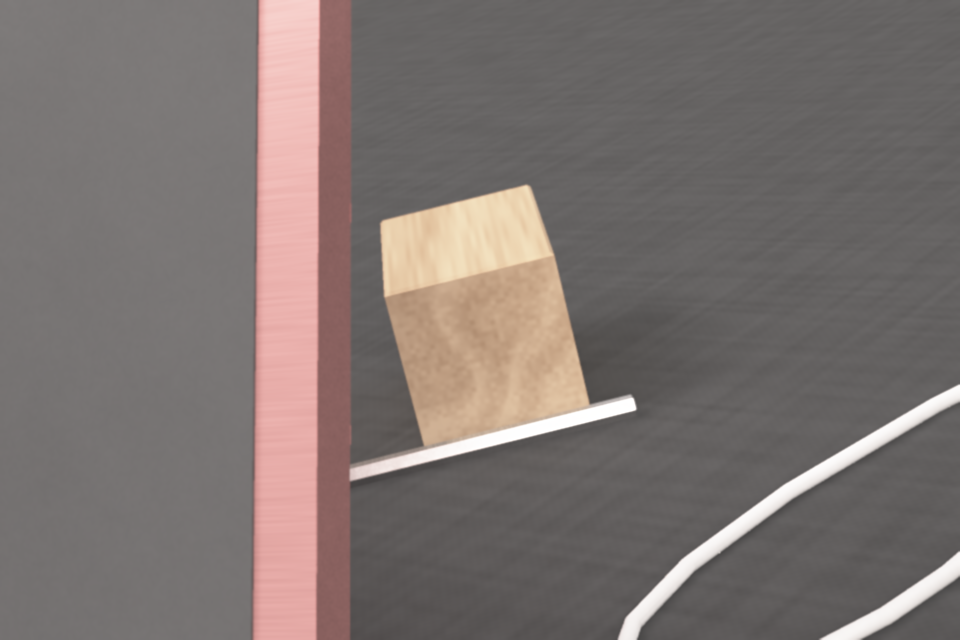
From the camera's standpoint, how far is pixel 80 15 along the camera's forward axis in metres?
0.273

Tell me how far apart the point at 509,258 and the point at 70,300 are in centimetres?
20.3

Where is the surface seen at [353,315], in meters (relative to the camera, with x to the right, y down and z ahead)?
(-0.037, -0.001, 0.590)

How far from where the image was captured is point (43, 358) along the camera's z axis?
26.8 centimetres

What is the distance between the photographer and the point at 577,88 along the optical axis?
2.632ft

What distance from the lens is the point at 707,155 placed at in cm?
66.3

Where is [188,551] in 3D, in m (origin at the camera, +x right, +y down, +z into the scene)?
(-0.037, 0.029, 0.254)

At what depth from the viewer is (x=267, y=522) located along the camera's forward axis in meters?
0.250

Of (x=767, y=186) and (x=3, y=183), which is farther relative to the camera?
(x=767, y=186)

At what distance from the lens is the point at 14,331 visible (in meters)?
0.271

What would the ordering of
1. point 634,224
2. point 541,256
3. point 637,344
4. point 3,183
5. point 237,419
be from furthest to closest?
point 634,224, point 637,344, point 541,256, point 3,183, point 237,419

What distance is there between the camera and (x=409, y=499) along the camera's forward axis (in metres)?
0.451

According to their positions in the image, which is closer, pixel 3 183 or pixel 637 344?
pixel 3 183

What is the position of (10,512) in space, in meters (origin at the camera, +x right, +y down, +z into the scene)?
(-0.062, 0.025, 0.267)

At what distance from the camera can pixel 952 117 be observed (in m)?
0.637

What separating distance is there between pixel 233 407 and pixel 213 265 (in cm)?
1.9

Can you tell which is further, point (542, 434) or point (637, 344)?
point (637, 344)

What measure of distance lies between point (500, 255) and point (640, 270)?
0.109m

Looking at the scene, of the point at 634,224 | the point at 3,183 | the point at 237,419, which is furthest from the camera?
the point at 634,224

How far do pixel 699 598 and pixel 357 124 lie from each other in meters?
0.489

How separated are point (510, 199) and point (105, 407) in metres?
0.256

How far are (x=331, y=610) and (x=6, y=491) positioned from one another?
0.051 metres

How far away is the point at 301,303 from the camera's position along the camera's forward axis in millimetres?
251
